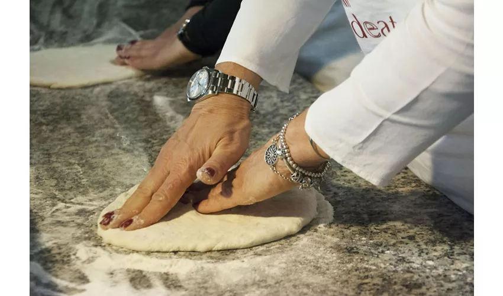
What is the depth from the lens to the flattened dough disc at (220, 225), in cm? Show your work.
Edges: (103, 239), (316, 212)
Real size parallel to the image plane ~ 22.2 cm
Apparent size = sqrt((316 - 103)**2 + (239 - 212)**2) = 215 px
Focal length ~ 1190 px
Distance from the camera = focal length * real size / apparent size = 1190 * 22.2 / 215 = 122.9 cm
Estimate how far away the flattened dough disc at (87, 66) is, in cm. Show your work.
Edges: (29, 82), (143, 73)
Real size parallel to the image plane ~ 16.2 cm
Apparent size = sqrt((143 - 29)**2 + (82 - 73)**2) = 114 px
Distance from the camera = focal length * real size / apparent size = 1190 * 16.2 / 114 = 169.1 cm
